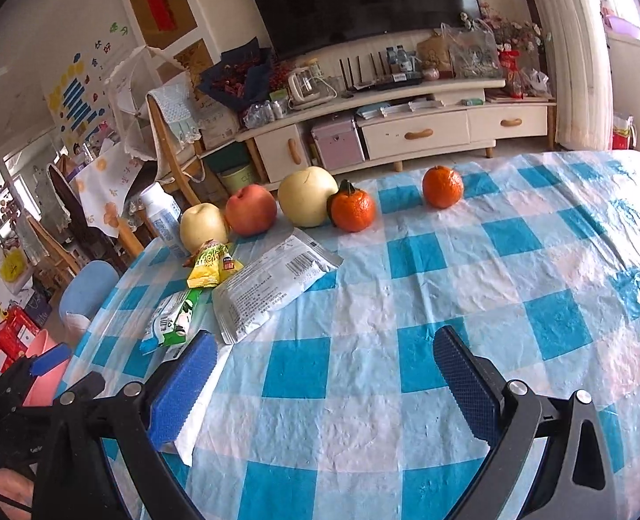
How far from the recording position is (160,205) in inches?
14.21

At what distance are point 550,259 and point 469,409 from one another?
0.214m

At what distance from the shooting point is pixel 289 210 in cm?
34.2

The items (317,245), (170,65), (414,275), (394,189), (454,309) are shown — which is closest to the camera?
(454,309)

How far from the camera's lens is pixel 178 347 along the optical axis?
25.5cm

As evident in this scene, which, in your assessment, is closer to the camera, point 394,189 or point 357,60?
point 394,189

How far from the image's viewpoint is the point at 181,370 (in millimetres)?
81

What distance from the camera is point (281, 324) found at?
25.2 cm

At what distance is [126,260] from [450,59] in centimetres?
220.8

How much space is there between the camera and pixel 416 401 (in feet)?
0.519

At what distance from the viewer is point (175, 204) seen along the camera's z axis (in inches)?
15.23

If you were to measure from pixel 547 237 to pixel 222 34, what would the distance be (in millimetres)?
1790

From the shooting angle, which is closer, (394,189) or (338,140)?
(394,189)

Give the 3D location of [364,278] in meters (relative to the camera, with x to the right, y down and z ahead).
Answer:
(0.044, 0.018, 0.261)

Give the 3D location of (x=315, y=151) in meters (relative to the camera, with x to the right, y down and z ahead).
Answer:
(-0.025, -0.583, 1.380)

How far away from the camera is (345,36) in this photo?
1.081m

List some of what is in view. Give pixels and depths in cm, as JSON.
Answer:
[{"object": "white wrapper", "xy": [195, 420], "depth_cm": 17.7}]

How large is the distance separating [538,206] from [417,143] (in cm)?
108.9
